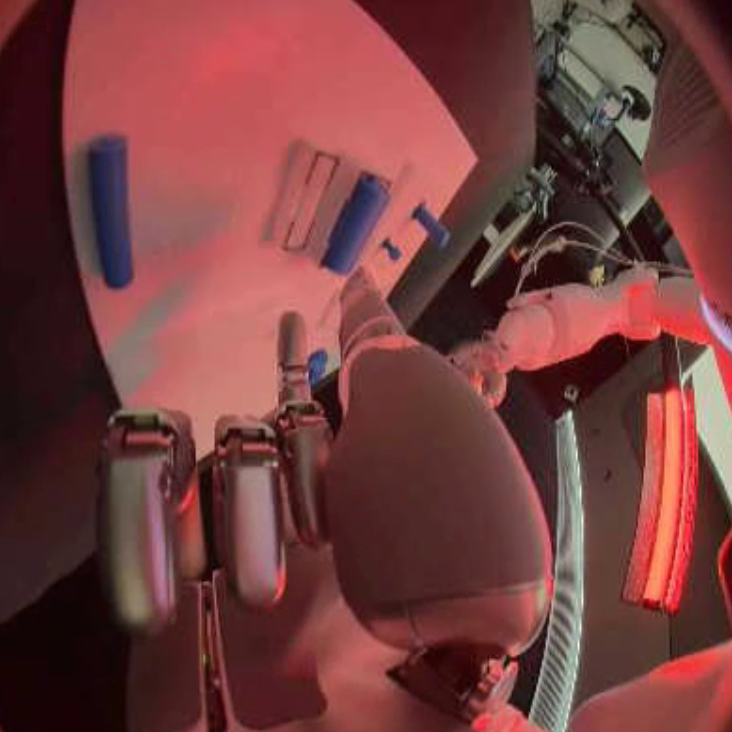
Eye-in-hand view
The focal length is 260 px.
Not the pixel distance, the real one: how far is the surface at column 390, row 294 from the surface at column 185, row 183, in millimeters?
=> 364 mm
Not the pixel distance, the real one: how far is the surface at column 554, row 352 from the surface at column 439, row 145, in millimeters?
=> 388 mm
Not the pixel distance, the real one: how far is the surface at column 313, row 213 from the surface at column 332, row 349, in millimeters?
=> 261 mm
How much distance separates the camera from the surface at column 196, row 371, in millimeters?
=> 174 mm
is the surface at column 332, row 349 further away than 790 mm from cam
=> no
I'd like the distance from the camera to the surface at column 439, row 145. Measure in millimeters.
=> 208 mm
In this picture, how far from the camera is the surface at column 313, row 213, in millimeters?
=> 145 mm
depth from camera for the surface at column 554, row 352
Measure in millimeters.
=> 420 mm
